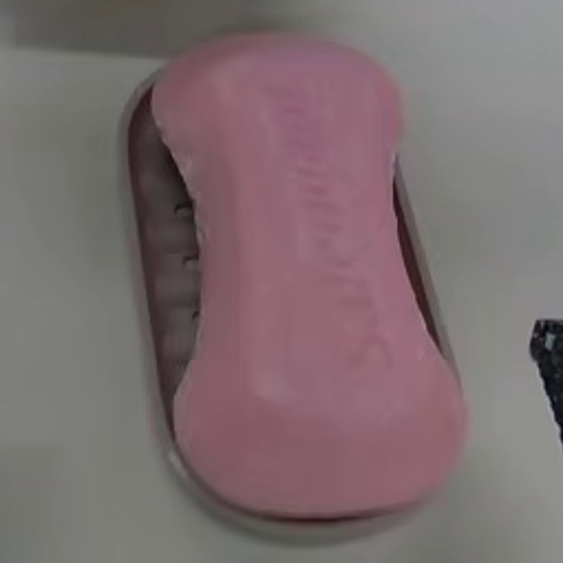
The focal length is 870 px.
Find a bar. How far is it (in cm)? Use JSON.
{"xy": [303, 257], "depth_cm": 14.9}
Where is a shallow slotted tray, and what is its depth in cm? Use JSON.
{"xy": [168, 235], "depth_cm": 18.0}
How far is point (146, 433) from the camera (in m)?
0.168
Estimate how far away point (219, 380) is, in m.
0.145
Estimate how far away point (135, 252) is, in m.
0.179
